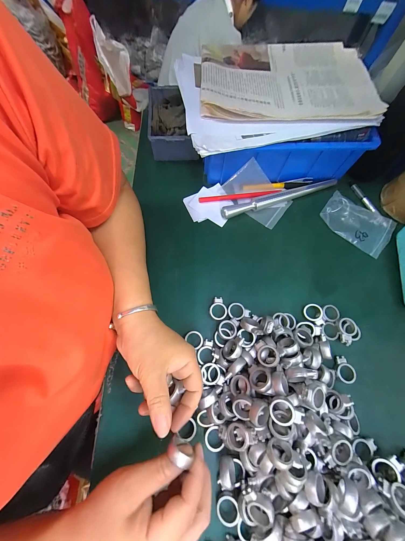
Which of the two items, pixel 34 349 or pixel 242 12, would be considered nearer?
pixel 34 349

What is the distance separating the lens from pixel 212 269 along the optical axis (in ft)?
1.124

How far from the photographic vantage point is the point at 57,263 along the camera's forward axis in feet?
0.499

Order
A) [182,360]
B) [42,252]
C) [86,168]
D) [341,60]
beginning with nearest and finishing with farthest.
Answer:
[42,252] → [86,168] → [182,360] → [341,60]

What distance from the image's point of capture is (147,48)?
6.403 feet

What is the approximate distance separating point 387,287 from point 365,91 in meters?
0.319

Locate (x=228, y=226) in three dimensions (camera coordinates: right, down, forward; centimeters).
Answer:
(4.7, -7.9, 37.1)

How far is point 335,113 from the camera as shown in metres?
0.316

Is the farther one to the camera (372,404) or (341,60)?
(341,60)

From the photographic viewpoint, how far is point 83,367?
198 mm

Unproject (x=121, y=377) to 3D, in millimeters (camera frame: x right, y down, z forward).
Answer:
(-109, 143, 275)

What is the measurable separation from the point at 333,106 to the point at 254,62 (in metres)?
0.168

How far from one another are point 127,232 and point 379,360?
393 mm

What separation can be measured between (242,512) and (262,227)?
1.213 ft

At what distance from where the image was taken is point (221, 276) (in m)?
0.339

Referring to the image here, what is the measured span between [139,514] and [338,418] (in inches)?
9.17

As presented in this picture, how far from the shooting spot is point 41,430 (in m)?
0.175

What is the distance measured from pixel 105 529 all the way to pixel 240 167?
44.6cm

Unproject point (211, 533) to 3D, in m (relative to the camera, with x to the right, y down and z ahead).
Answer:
(0.010, 0.288, 0.226)

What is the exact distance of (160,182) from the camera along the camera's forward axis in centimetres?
46.3

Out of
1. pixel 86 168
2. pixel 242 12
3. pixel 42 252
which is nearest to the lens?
pixel 42 252

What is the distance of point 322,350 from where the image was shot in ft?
0.935

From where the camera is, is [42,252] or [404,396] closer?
[42,252]
